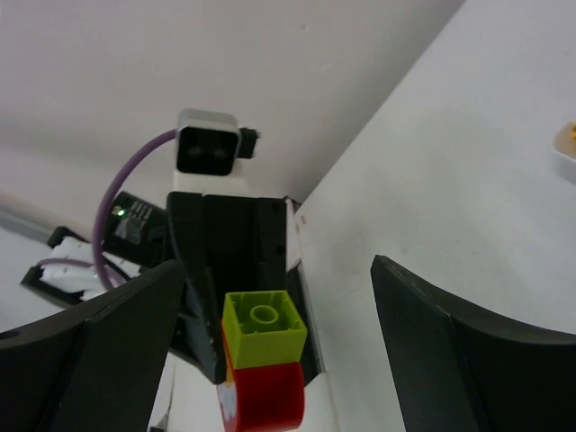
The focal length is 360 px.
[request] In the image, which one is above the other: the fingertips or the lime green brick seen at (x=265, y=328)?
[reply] the fingertips
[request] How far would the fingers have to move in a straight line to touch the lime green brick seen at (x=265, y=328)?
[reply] ~3.2 centimetres
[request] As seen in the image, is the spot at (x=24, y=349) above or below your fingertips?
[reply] below
